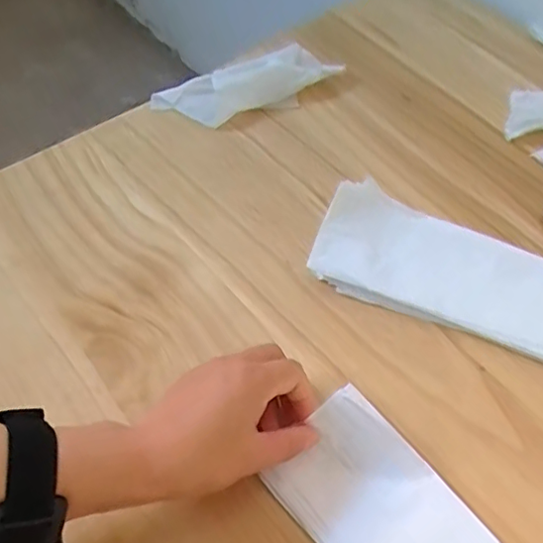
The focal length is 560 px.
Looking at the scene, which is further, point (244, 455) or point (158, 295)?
point (158, 295)

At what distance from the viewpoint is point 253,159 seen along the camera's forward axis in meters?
0.532

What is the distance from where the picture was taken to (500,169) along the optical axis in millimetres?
536

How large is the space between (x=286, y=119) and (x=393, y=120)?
0.351ft

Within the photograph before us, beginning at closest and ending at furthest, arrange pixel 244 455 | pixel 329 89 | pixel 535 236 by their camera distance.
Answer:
pixel 244 455 < pixel 535 236 < pixel 329 89

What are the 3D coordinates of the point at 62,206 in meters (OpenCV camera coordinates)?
(-0.181, -0.056, 0.490)

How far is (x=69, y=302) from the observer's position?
1.396 feet

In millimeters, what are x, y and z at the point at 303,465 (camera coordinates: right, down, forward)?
(20, 121, 352)

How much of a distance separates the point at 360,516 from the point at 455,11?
588 mm

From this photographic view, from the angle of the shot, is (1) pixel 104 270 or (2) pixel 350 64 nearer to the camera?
(1) pixel 104 270

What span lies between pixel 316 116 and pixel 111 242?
0.795 ft

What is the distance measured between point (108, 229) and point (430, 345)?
27.2cm

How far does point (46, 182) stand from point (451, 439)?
1.287ft

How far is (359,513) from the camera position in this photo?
349 mm

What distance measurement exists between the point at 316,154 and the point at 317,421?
277mm

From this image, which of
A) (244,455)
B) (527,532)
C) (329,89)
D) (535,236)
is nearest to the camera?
(244,455)

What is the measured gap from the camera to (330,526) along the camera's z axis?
1.126ft

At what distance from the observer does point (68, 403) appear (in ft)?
1.249

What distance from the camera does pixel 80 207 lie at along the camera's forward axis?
1.600 ft

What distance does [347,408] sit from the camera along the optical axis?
36.2cm

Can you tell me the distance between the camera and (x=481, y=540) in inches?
13.47

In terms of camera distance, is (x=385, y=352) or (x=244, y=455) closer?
(x=244, y=455)

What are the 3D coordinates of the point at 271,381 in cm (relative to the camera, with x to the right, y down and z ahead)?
(0.0, 6.4, 32.8)
